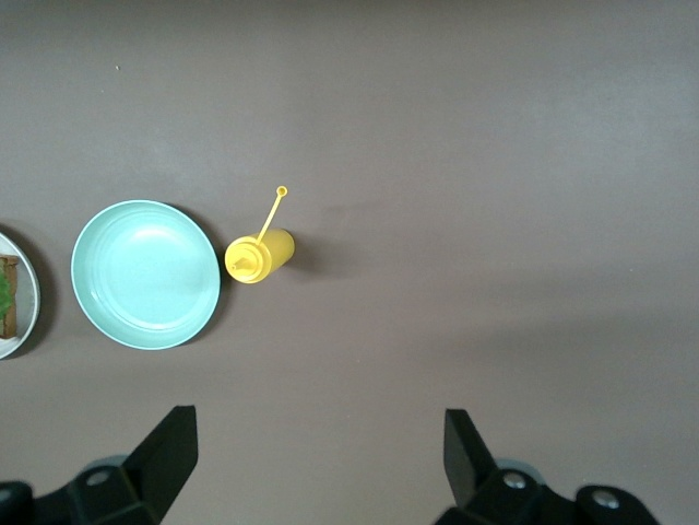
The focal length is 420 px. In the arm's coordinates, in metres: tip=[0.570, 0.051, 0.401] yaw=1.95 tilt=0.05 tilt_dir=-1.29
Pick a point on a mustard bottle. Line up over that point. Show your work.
Mustard bottle: pixel (258, 255)
Spot straight below the gripper: (356, 275)
Error right in the picture ≈ -0.091 m
Error up in the picture ≈ 0.041 m
Picture right, in the arm's axes = (cos(yaw), sin(yaw)) = (cos(1.95), sin(1.95)) = (-0.370, 0.929)
Picture up, in the arm's axes = (-sin(yaw), cos(yaw)) = (-0.929, -0.370)
Move = error right * picture right + error up * picture up = -0.091 * (-0.370, 0.929) + 0.041 * (-0.929, -0.370) = (-0.004, -0.100) m
Goal = tip + move = (0.570, 0.051) + (-0.004, -0.100) = (0.566, -0.049) m
Distance to move = sqrt((-0.004)^2 + (-0.100)^2) = 0.100 m
Already lined up (within 0.02 m)? 0.100 >= 0.02, so no
